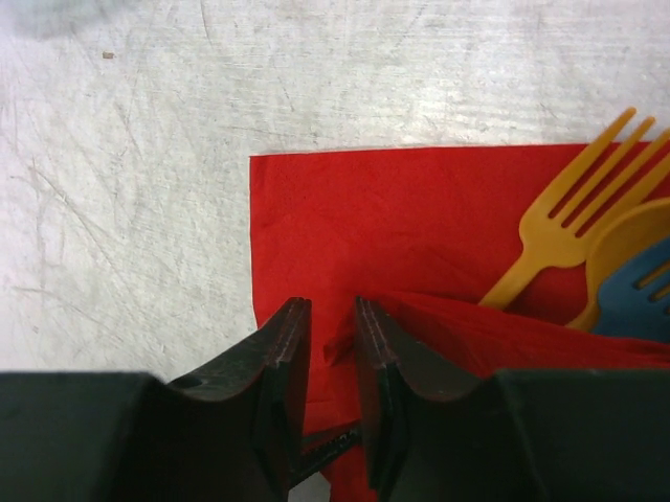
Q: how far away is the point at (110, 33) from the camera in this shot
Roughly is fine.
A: The camera is 23 centimetres from the point at (110, 33).
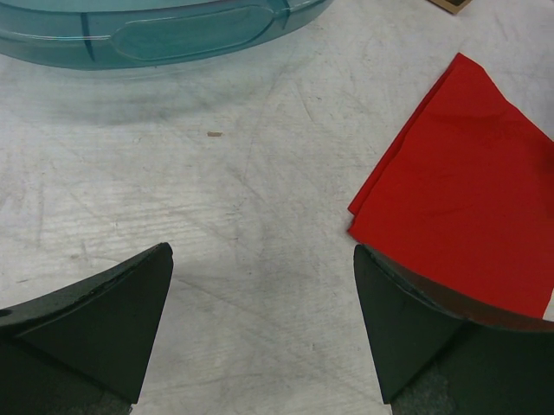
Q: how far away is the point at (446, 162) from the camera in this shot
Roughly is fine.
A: The camera is 30 centimetres from the point at (446, 162).
